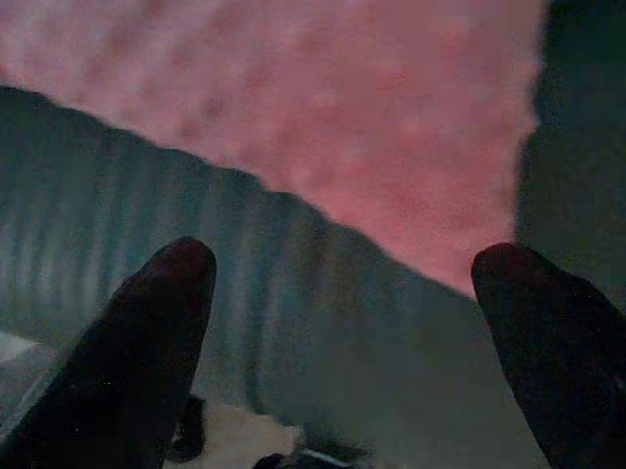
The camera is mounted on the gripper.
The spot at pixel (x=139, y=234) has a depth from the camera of twenty centimetres.
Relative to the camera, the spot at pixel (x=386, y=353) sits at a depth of seventeen centimetres.
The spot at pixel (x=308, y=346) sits nineteen centimetres from the camera.
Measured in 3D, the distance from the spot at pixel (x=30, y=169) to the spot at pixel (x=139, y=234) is eight centimetres.
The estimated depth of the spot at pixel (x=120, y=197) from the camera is twenty-one centimetres.
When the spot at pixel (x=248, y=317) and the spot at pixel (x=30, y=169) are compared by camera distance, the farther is the spot at pixel (x=30, y=169).
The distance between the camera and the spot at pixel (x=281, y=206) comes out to eighteen centimetres.
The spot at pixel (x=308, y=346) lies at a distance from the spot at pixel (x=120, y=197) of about twelve centimetres.
